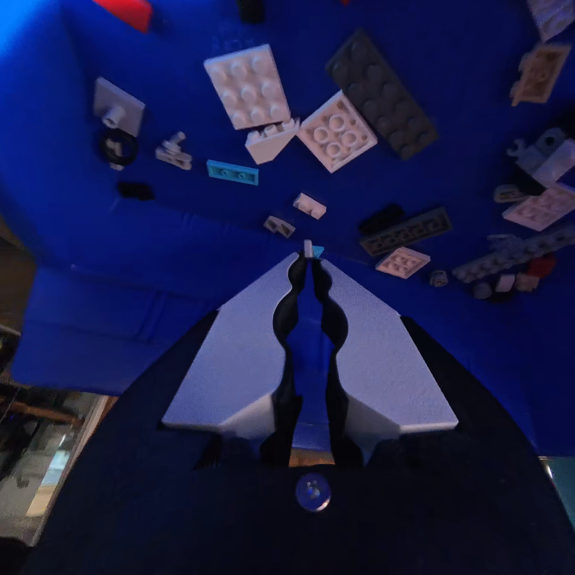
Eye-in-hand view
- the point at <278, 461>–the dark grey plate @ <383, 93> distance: 5 in.
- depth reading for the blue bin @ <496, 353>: 8 in.
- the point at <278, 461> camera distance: 4 in.
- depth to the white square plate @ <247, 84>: 4 in.
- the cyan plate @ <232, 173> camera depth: 6 in.
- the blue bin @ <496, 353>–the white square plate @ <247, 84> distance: 8 in.
